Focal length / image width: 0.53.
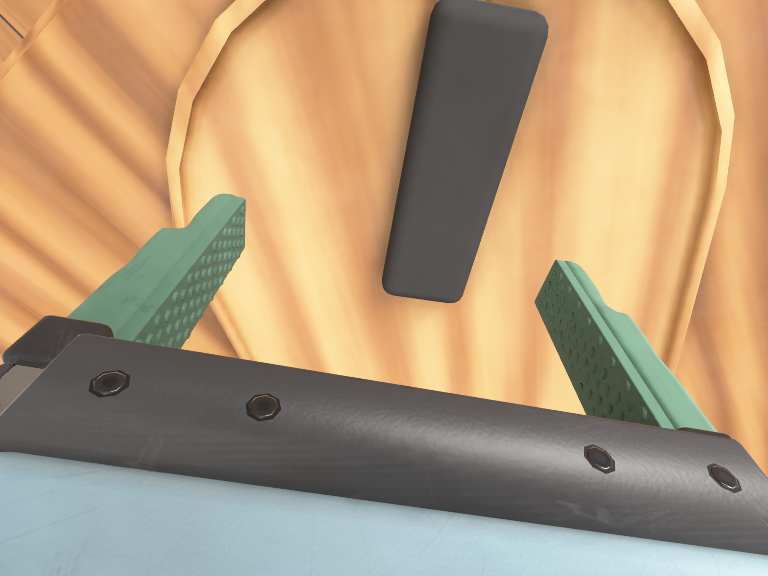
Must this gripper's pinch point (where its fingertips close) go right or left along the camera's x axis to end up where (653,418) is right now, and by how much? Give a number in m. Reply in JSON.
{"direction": "right", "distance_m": 0.054}

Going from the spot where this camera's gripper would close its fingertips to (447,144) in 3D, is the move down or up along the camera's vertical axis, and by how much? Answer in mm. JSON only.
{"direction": "up", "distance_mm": 54}

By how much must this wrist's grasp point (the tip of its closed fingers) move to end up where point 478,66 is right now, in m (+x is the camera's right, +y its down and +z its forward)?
(0.034, -0.080, 0.024)

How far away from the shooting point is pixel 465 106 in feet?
0.607

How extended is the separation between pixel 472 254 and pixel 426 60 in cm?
9.9

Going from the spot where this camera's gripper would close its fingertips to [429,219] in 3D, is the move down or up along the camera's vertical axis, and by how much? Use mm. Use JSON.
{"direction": "up", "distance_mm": 23}

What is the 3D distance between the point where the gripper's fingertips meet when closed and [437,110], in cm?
7.7

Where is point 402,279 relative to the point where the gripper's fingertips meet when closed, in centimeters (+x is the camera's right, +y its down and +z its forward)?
(0.5, 0.8, 8.7)

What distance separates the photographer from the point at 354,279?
261 mm

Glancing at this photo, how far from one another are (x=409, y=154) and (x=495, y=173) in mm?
43

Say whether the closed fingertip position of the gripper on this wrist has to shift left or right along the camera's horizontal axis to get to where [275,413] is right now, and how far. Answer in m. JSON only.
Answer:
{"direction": "left", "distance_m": 0.021}

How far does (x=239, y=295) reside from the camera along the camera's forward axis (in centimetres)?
27.0

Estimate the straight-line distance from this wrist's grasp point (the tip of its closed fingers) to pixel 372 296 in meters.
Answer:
0.119

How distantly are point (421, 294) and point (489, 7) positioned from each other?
0.141m

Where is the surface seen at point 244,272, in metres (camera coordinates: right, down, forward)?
(-0.087, -0.010, 0.260)

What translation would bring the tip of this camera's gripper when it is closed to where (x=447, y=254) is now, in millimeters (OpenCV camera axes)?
(29, -6, 76)

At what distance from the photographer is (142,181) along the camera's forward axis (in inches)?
9.29

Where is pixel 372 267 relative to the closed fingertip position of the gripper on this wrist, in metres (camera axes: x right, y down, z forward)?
(-0.013, 0.000, 0.104)

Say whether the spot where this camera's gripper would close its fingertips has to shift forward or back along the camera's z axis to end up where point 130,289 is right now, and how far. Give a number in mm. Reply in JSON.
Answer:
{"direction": "back", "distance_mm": 61}

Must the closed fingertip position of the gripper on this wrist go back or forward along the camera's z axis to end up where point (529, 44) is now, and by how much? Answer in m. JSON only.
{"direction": "forward", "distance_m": 0.019}
